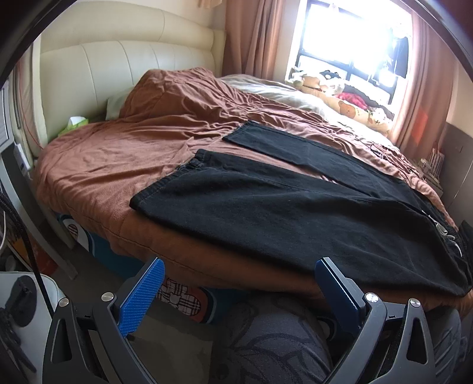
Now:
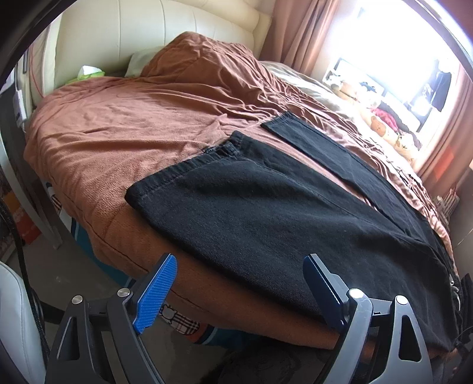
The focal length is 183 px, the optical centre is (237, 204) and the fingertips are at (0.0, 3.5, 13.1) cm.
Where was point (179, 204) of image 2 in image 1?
[163, 203]
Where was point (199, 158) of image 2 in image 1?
[173, 174]
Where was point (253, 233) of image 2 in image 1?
[212, 211]
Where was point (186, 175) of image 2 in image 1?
[166, 186]
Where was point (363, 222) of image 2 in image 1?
[314, 193]
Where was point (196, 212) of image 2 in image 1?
[174, 205]
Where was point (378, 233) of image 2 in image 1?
[329, 198]
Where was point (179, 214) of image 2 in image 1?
[164, 208]
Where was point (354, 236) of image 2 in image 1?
[301, 203]
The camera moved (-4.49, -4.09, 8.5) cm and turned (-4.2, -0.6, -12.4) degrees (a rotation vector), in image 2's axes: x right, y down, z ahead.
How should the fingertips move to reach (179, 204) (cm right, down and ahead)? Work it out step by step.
Same point in image 1: (163, 203)
Lens distortion: small
With the camera's turn undone = (163, 203) rotated by (4.2, 0.6, 12.4) degrees = (168, 174)
Disparity in y = 174 - 204 = -30 px
Pixels from centre = 174 - 204 = -30 px
Depth = (focal length * move down - pixels from centre * move ahead) / disparity = (183 * (-4.09) - (-30) * 8.5) / (-30) = (-748.47 - (-255)) / (-30) = -493.47 / (-30) = 16.4 cm
Right of the camera ≈ -5.4 cm
Down from the camera ≈ 0.0 cm
Offset = (right, down, depth) - fingertips = (-5.4, 0.0, 16.4) - (0.0, 3.5, 13.1) = (-5.4, -3.5, 3.3) cm
Is that point where the fingertips would close? no
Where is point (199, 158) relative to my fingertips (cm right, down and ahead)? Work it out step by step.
Same point in image 1: (173, 174)
Lens distortion: too large to triangulate
Depth ≈ 20.8 cm
Right of the camera ≈ -4.5 cm
Down from the camera ≈ -5.5 cm
Offset = (right, down, depth) - fingertips = (-4.5, -5.5, 20.8) - (0.0, 3.5, 13.1) = (-4.5, -9.0, 7.7) cm
Is that point where the fingertips would close? no
